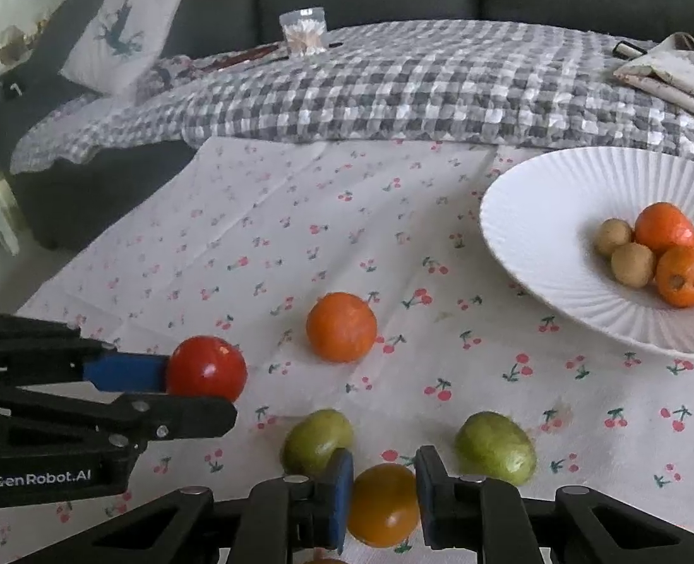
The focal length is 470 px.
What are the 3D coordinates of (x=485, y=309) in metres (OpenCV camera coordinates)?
(0.078, 0.014, 0.258)

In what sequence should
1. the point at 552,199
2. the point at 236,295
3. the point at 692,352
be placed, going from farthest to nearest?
the point at 236,295 → the point at 552,199 → the point at 692,352

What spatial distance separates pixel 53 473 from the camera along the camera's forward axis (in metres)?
0.112

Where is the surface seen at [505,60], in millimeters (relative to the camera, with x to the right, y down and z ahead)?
(171, -256, 471)

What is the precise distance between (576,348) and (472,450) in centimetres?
9.1

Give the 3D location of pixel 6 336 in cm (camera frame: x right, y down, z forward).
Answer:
(-15.7, 1.9, 17.4)

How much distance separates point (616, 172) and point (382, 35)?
2.068ft

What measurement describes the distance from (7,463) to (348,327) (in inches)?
6.72

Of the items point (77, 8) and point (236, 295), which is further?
point (77, 8)

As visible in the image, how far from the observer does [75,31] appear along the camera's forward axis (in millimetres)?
1229

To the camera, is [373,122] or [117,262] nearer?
[117,262]

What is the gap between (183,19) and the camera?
1169 millimetres

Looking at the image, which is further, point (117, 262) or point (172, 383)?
point (117, 262)

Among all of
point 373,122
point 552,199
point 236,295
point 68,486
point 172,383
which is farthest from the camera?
point 373,122

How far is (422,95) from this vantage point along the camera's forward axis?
0.462 metres

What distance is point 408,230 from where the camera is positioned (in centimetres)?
33.2

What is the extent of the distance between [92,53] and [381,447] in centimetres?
152.4

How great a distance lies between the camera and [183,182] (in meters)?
0.539

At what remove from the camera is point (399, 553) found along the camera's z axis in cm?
16.0

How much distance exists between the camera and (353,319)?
0.240 metres

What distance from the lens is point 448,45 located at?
583 mm

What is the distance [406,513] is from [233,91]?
614mm

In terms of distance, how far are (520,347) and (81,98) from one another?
1.543m
